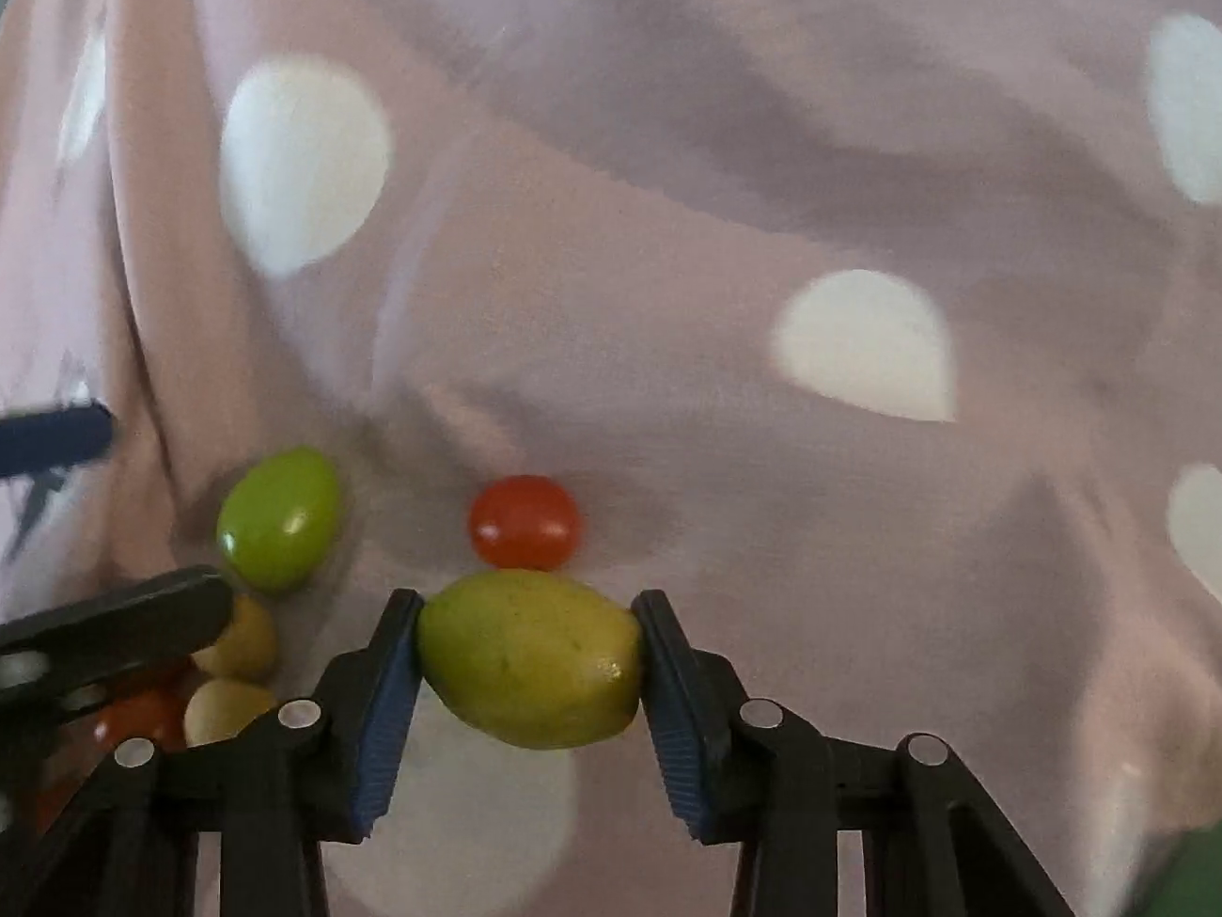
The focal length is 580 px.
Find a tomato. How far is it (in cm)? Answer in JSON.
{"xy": [524, 522], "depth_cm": 14.8}
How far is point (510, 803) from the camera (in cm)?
12.3
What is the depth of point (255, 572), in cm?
14.4
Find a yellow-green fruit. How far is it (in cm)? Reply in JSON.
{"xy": [530, 657], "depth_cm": 9.6}
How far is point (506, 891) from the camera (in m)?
0.109
